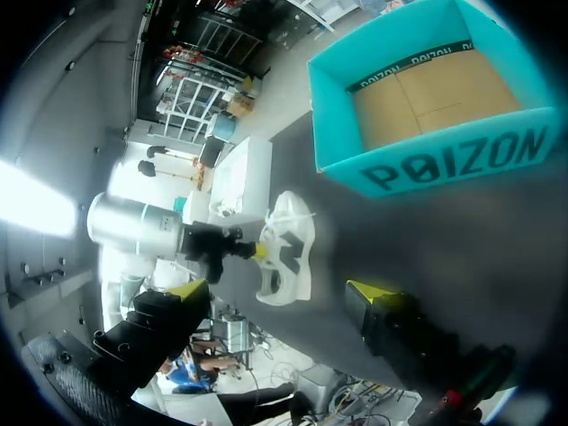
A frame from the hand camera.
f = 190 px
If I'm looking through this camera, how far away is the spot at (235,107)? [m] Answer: Around 2.88 meters.
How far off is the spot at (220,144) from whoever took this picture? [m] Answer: Estimated at 1.65 meters.
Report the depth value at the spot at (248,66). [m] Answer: I'd estimate 3.83 meters.
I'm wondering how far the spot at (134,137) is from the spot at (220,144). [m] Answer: Straight line: 4.02 meters.
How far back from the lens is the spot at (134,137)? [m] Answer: Approximately 3.53 meters.
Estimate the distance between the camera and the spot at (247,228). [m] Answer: Approximately 0.73 meters.
